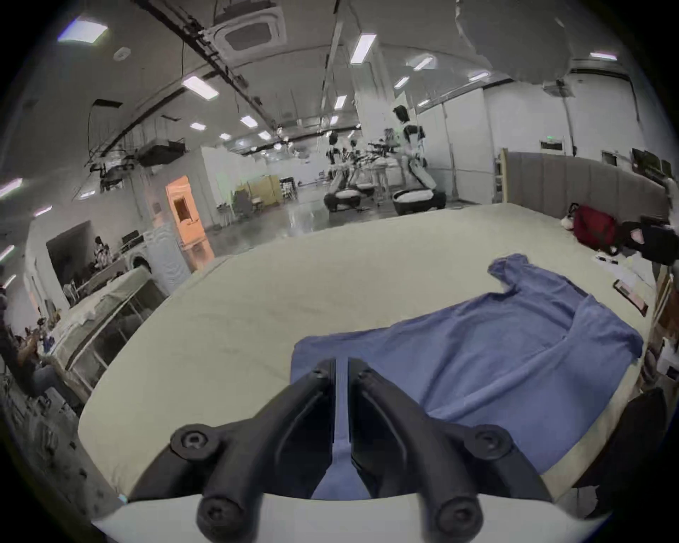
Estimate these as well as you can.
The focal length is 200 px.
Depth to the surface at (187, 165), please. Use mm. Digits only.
4859
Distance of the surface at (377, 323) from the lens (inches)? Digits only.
14.3
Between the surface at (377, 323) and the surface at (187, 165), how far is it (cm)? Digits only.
779.5
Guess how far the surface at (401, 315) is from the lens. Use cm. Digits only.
37.0
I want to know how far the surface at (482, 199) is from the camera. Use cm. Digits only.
236.8
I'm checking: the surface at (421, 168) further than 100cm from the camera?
Yep
